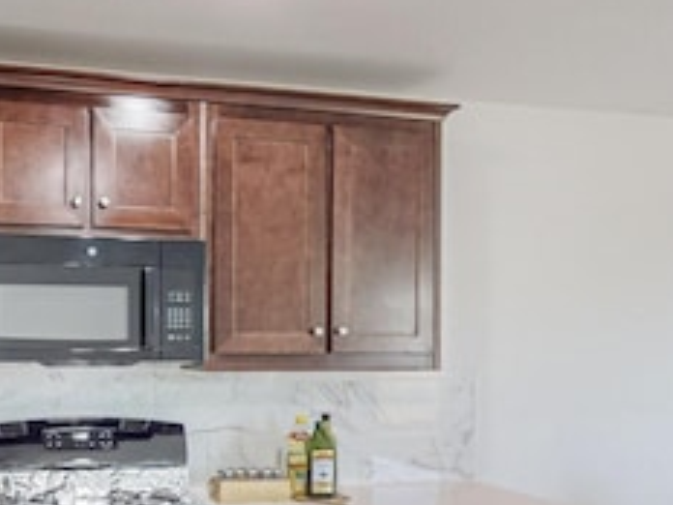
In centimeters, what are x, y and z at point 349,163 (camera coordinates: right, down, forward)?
(4, -28, 332)

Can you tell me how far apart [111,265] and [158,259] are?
138mm

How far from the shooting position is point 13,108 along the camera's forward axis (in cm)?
298

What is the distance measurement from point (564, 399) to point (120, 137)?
198 centimetres

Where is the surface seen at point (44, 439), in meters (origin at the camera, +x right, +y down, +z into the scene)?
(-0.93, 0.60, 3.15)

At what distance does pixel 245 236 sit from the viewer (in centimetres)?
319

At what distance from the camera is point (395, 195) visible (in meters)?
3.37

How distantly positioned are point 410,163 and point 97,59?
108 centimetres

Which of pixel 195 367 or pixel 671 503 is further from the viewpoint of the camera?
pixel 671 503

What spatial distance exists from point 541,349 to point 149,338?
1632 millimetres

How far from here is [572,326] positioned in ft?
13.1

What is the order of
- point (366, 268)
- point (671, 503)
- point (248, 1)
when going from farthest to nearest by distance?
1. point (671, 503)
2. point (366, 268)
3. point (248, 1)

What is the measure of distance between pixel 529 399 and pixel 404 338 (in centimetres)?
79

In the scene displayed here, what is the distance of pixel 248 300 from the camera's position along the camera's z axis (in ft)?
10.4

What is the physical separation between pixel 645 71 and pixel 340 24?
3.72 feet

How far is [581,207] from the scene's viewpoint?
404 centimetres

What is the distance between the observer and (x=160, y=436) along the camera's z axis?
3.27 metres

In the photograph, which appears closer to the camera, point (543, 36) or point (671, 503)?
point (543, 36)

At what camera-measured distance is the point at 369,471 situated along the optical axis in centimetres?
362

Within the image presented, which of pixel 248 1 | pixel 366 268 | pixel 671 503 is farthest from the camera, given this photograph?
pixel 671 503

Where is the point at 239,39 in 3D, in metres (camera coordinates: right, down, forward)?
(-0.30, -0.64, 3.15)

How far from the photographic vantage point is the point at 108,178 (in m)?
3.07
